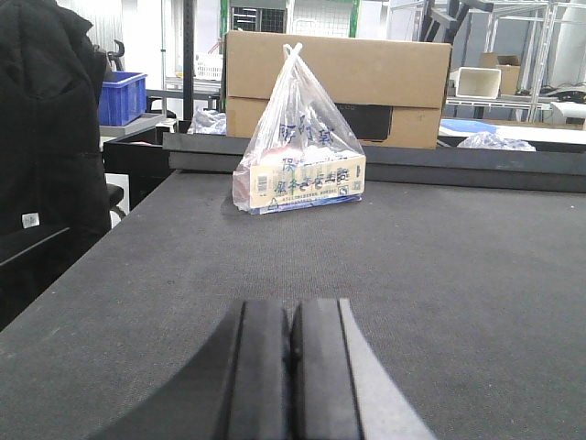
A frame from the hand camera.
What is the depth value of the surface at <255, 394> (centimetres)? Round it. Leave out the unit.
8
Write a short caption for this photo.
A bagged carton on a dark table, seen from above a gripper's fingers.
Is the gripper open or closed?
The gripper looks closed, with its fingers together.
In this picture, how far from the camera is the surface at <396, 246> (centimetres)? Round it. Leave out the unit.
62
If I'm looking through this camera, how far away is the blue crate at <122, 96> (centimetres)? Round it. Leave out the unit.
151
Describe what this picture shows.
A dark tabletop with a printed carton in a clear plastic bag near its far edge, a large cardboard box and shelving behind it, and dark gripper fingers at the bottom of the view.
